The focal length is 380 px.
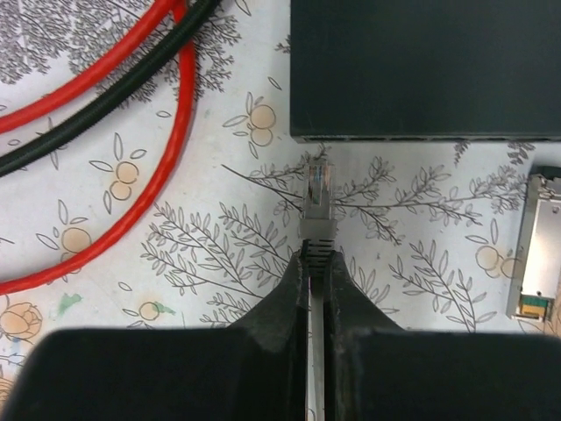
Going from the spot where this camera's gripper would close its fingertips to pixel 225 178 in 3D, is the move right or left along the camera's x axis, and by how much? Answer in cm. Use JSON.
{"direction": "left", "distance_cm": 3.6}

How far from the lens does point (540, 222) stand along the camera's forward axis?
130mm

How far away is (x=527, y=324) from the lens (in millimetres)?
141

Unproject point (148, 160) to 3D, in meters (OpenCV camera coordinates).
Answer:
(-0.054, -0.021, 0.162)

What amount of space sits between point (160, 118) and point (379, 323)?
0.405 ft

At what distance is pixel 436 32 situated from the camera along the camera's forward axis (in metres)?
0.116

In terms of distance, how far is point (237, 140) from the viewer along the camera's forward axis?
0.510ft

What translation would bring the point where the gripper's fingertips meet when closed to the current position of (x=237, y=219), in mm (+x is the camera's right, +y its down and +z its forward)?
(-32, -16, 9)

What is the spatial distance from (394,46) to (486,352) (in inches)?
4.35

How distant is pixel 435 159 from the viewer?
0.143 meters

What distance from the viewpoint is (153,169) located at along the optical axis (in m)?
0.162

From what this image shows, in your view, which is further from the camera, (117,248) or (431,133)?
(117,248)

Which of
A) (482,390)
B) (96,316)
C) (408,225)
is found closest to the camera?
(482,390)

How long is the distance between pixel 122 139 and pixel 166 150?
2.2 cm

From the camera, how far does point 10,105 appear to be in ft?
0.558

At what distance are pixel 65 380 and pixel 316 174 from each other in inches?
4.83

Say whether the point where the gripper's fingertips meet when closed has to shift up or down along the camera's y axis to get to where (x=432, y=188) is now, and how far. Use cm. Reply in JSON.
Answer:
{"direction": "up", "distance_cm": 2.9}

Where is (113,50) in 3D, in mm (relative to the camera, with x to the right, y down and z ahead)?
(-65, -63, 155)

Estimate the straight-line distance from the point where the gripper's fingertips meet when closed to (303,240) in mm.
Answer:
10

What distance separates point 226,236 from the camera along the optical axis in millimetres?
158

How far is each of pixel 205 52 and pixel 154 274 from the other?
0.093 metres

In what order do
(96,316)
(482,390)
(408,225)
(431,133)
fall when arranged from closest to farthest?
1. (482,390)
2. (431,133)
3. (408,225)
4. (96,316)

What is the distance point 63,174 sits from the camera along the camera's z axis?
0.168 meters

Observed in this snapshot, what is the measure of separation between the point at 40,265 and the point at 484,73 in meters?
0.188

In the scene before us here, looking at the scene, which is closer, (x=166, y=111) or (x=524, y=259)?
(x=524, y=259)

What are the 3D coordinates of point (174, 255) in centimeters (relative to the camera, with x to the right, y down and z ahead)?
(-4.3, 1.9, 16.2)

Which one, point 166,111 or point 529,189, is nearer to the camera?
point 529,189
